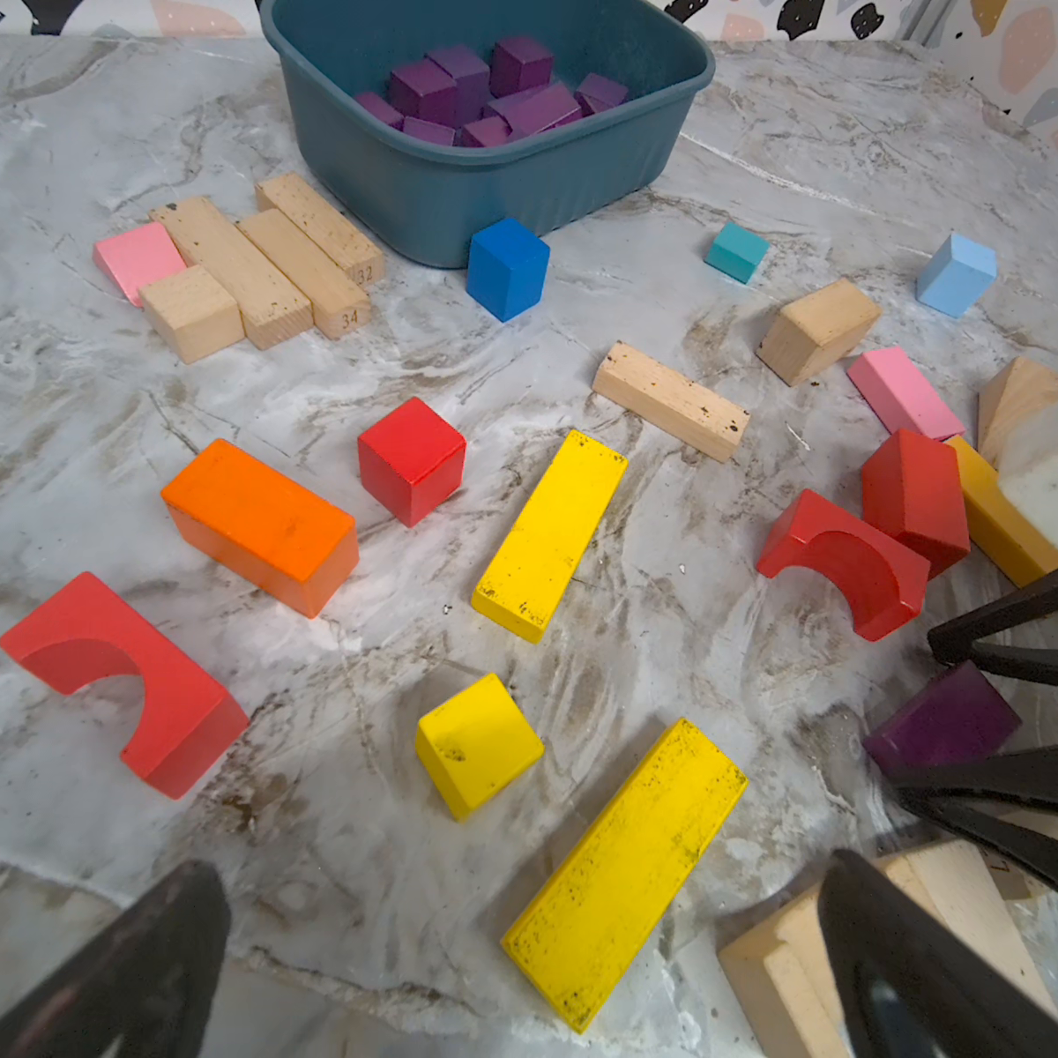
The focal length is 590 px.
A robot computes the horizontal offset from the yellow bar at (x=577, y=938) to the blue cube at (x=959, y=273) in image pixels, with x increasing rightward. Is that offset negative or positive?
A) negative
B) positive
-> B) positive
A laser rangefinder at the camera fires one pulse that strikes both the purple bar at (x=953, y=725) and the blue cube at (x=959, y=273). Does the reflection off the purple bar at (x=953, y=725) come back earlier?
A) yes
B) no
-> A) yes
Of left or right, which half of the picture lacks the purple bar at (x=953, y=725)?
A) left
B) right
-> A) left
If a torch held at the camera lights two identical objects, which ends up lit more strongly, the purple bar at (x=953, y=725) or the blue cube at (x=959, y=273)?
A) the blue cube
B) the purple bar
-> B) the purple bar
If a scanner read this picture from top to bottom, which of the purple bar at (x=953, y=725) or the yellow bar at (x=577, y=938) would get scanned first?
A) the yellow bar
B) the purple bar
-> B) the purple bar
In a top-to-bottom list of what's in the photo, would the blue cube at (x=959, y=273) be placed ahead of the yellow bar at (x=577, y=938)?
A) yes
B) no
-> A) yes
